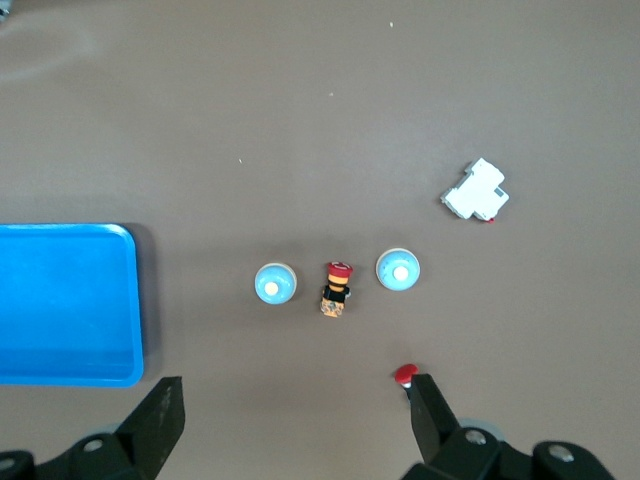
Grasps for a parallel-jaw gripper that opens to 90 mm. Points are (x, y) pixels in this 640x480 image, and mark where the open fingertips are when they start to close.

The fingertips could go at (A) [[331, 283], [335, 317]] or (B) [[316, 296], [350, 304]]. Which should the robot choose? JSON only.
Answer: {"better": "B", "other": "finger_hits_object"}

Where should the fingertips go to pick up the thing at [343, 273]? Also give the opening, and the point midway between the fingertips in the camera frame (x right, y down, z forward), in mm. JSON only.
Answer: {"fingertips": [[319, 284], [356, 292]], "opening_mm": 57, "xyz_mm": [24, 72, 591]}

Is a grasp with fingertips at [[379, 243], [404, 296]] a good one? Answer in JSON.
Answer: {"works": true}

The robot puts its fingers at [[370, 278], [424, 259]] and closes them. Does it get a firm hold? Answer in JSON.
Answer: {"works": true}

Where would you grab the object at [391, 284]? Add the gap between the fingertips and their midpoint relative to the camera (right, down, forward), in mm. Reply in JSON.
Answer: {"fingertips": [[372, 281], [421, 254]], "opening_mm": 82, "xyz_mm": [111, 40, 577]}

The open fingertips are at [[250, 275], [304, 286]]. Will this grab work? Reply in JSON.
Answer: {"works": true}

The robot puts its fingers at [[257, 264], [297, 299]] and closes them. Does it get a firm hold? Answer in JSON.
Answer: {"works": true}

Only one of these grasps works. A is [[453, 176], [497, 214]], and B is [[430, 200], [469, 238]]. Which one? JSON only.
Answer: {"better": "A", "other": "slips"}

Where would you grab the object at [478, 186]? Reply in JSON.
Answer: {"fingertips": [[470, 158], [470, 220]]}

